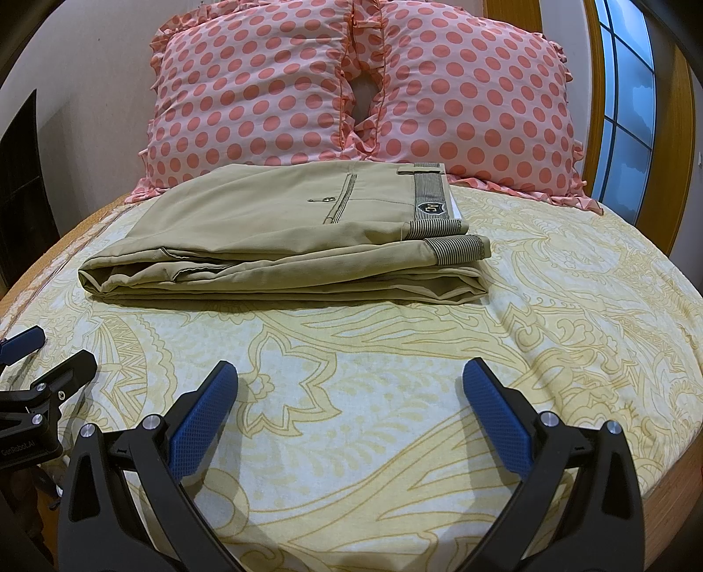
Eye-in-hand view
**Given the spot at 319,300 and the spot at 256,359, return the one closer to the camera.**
The nearer one is the spot at 256,359.

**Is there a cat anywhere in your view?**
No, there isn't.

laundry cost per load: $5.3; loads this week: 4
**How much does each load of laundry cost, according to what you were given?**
$5.3 per load

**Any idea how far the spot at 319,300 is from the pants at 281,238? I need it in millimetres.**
Roughly 43 mm.

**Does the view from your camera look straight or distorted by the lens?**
Distorted, with wide-angle curving.

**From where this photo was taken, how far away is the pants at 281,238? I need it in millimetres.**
154 mm, roughly.

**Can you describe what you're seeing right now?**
My gripper's two blue-padded fingers are in front of a bed with a pale yellow patterned cover, a folded khaki garment and pink polka-dot pillows with ruffled edges.

